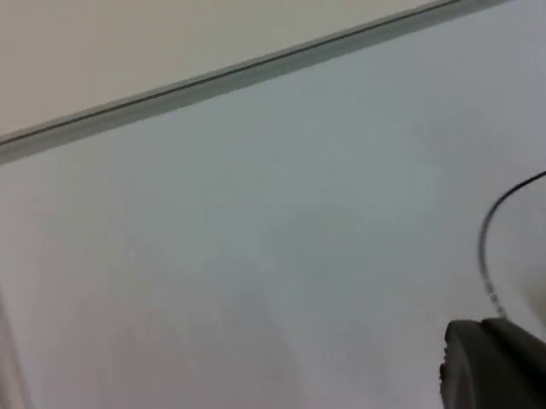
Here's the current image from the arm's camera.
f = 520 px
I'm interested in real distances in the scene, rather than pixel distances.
what is distance between the point at column 41, row 89 and the point at column 375, row 345 Answer: 0.232 m
Does the point at column 130, row 76 sit beyond the 0.2 m mark from the camera? Answer: yes
At what distance from the camera does the point at column 465, row 201 appear? Answer: 0.278 m
Determine whether the point at column 375, row 345 or the point at column 425, row 157 is closer to the camera. Answer: the point at column 375, row 345
What's the depth of the point at column 279, row 262 in this frame? Answer: 0.259 m
